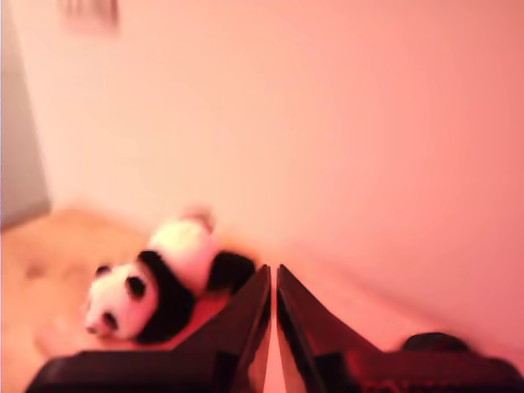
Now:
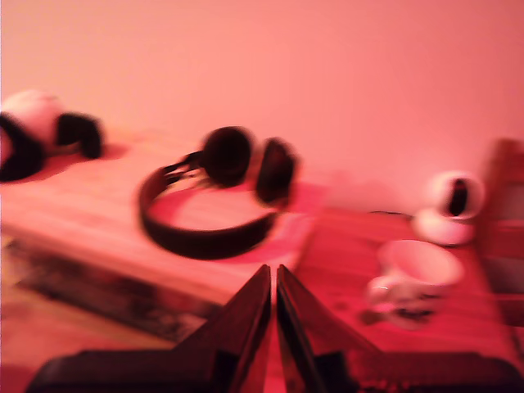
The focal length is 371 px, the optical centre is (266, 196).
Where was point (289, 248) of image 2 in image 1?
out of view
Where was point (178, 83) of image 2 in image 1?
[342, 179]
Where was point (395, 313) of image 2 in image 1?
out of view
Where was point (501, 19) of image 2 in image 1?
out of view
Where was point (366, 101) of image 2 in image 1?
out of view
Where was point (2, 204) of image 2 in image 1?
hidden
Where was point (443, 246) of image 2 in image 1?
out of view
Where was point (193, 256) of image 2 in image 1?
out of view
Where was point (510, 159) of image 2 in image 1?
out of view
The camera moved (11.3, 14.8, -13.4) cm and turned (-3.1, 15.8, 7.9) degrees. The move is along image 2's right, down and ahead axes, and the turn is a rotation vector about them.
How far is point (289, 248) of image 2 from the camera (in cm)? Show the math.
Same point in image 1: out of view, so can't triangulate
Depth ≈ 37.5 cm
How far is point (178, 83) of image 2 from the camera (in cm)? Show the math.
Same point in image 1: (342, 179)
Lens distortion: small
Without the rotation = (342, 179) rotated by (3.1, -15.8, -7.9) degrees = (235, 156)
Disparity in y = 156 − 83 = 73 px
Pixels from centre = 156 − 196 = -40 px
Depth = (focal length × move down − pixels from centre × move ahead) / disparity = (371 × 14.8 − (-40) × (-13.4)) / 73 = (5490.8 − 536) / 73 = 4954.8 / 73 = 67.9 cm
